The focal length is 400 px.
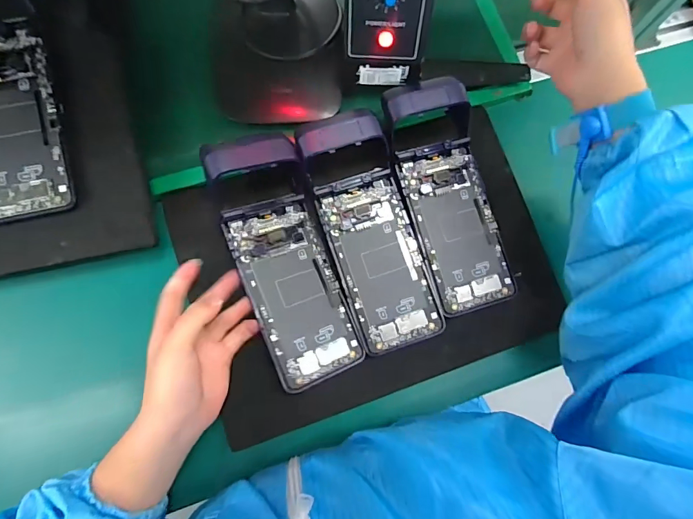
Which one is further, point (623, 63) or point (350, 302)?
point (350, 302)

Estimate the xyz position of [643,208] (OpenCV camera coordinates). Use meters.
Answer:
(0.210, -0.036, 0.270)

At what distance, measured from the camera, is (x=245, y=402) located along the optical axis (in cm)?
37.2

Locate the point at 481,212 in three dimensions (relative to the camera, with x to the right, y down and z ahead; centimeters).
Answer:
(13.6, -4.7, 39.2)

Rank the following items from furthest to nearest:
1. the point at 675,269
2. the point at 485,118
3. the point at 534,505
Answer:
the point at 485,118 > the point at 675,269 > the point at 534,505

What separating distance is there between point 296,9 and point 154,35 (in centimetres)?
14.1

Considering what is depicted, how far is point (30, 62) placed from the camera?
35.9cm

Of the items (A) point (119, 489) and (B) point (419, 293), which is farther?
(B) point (419, 293)

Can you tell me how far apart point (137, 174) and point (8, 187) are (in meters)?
0.100

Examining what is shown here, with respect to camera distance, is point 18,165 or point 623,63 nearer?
point 623,63

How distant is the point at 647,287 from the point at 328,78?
1.116ft

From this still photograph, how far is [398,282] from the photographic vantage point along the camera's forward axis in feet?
1.250

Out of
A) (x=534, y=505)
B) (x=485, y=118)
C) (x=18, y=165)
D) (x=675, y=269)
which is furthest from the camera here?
(x=485, y=118)

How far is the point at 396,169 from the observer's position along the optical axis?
15.48 inches

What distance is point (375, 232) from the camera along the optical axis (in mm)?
387

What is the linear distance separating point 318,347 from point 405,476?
0.129 meters

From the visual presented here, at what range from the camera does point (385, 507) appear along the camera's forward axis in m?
0.247

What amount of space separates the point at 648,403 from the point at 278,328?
269mm

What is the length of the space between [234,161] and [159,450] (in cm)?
22.7

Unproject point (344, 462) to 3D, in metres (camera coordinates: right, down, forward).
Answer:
(0.000, 0.149, 0.296)

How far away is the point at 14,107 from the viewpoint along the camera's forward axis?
35.7 cm

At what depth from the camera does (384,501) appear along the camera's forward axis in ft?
0.822

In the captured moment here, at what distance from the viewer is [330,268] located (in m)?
0.381
